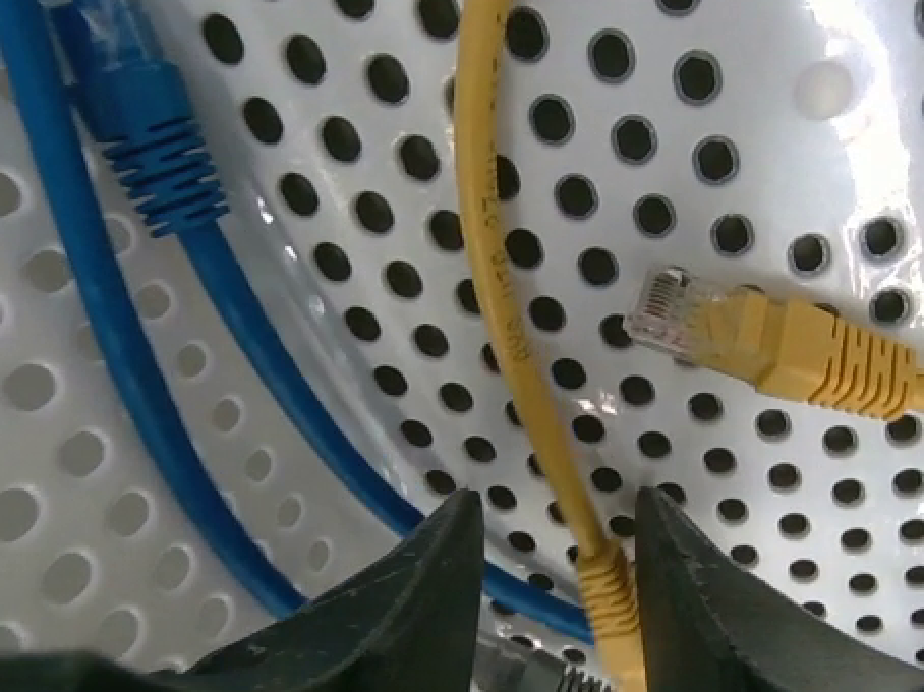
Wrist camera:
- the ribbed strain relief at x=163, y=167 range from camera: 0.111 metres
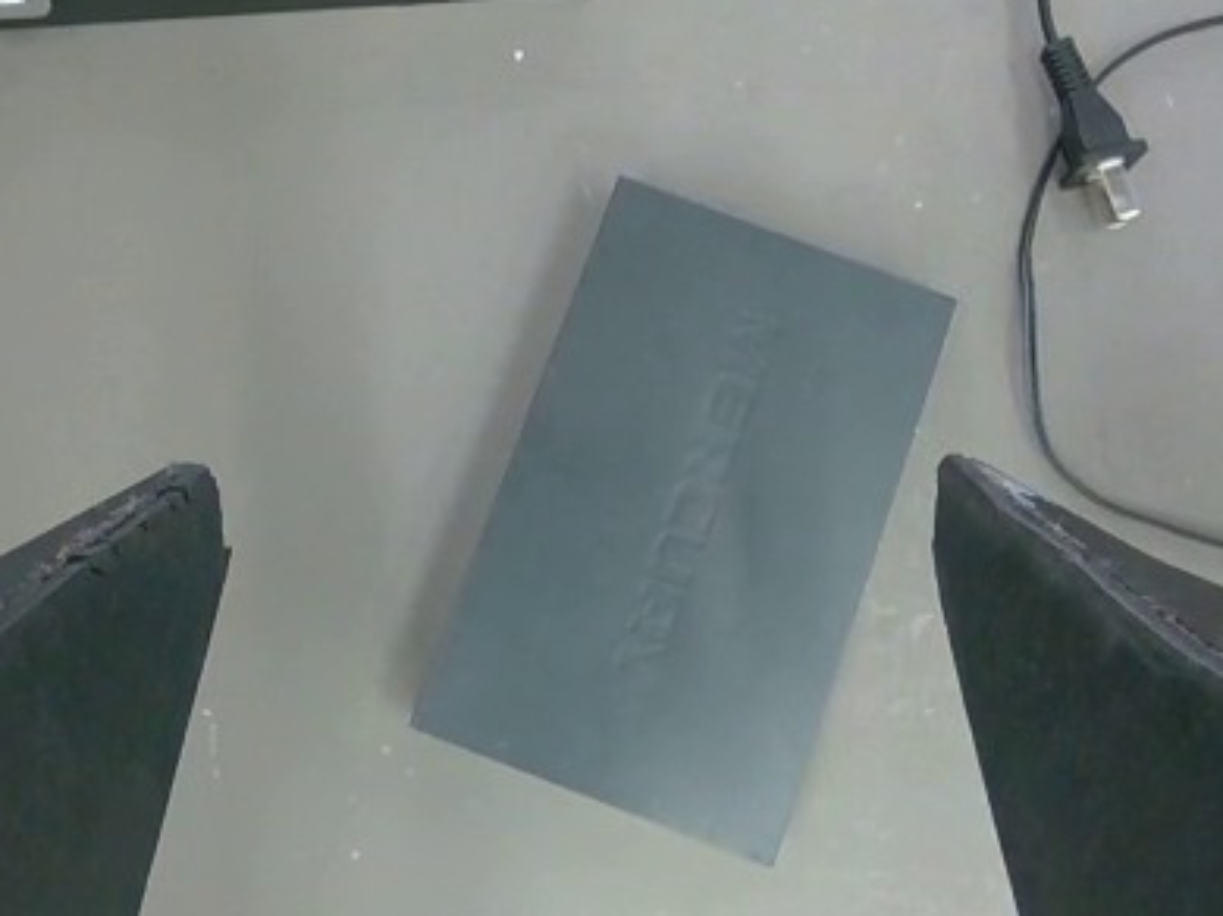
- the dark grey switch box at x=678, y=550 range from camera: 0.321 metres
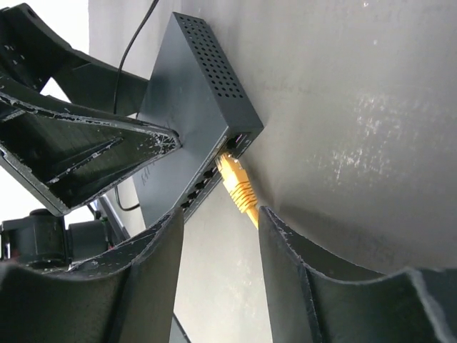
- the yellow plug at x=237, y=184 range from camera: 0.157 metres
